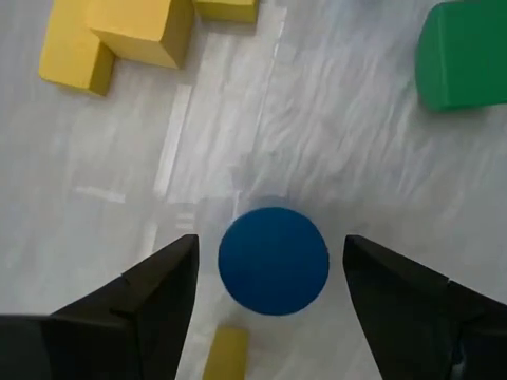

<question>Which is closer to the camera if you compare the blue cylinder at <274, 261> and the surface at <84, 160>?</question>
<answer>the blue cylinder at <274, 261></answer>
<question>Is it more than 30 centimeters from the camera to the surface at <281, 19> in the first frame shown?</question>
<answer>no</answer>
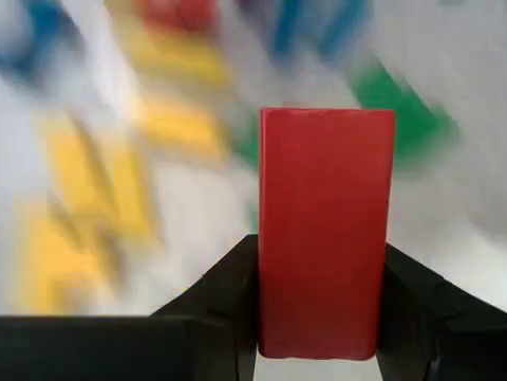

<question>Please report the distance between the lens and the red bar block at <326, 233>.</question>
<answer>7.5 centimeters</answer>
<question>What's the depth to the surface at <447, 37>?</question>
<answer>32.8 centimeters</answer>
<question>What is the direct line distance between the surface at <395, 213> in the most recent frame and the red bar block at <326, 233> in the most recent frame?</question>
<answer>22.4 centimeters</answer>
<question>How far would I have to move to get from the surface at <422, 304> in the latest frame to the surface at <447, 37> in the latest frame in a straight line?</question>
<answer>35.4 centimeters</answer>
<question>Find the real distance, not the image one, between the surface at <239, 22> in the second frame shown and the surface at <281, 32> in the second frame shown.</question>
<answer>5.6 centimeters</answer>
